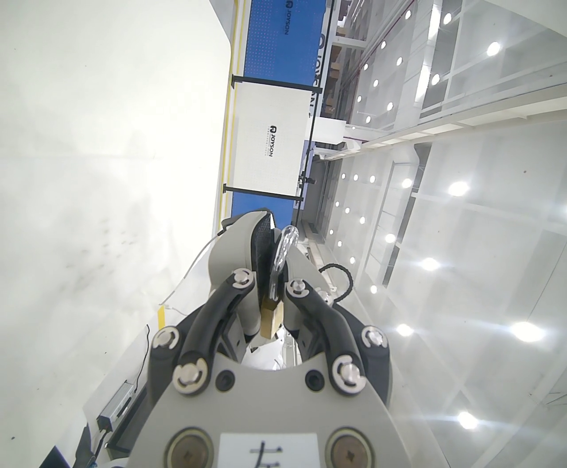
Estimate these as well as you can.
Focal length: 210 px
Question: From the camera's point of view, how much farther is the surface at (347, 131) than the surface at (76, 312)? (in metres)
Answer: 4.43

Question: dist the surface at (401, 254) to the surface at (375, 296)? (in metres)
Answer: 1.11

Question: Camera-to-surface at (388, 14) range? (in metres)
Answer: 4.07

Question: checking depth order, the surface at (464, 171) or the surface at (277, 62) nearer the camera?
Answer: surface at (277, 62)

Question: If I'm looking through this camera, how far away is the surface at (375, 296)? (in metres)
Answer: 4.46

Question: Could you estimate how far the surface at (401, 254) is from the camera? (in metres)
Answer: 3.93

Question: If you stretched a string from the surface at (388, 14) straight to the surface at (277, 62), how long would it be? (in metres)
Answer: 3.89

